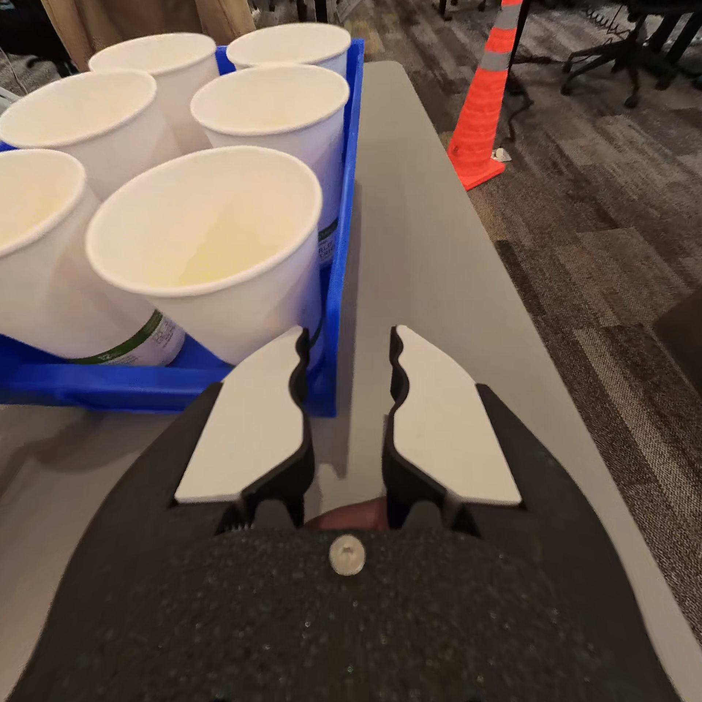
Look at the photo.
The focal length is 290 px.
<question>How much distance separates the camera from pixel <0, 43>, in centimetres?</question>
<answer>168.6 cm</answer>
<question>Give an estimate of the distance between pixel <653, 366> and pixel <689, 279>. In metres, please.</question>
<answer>0.486 m</answer>
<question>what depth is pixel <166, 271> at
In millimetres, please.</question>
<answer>134 mm</answer>
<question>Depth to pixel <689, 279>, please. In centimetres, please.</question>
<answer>113.2 cm</answer>
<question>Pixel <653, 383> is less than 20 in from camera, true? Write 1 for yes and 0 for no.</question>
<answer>0</answer>
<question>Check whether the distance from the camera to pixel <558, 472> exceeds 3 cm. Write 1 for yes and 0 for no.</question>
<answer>1</answer>
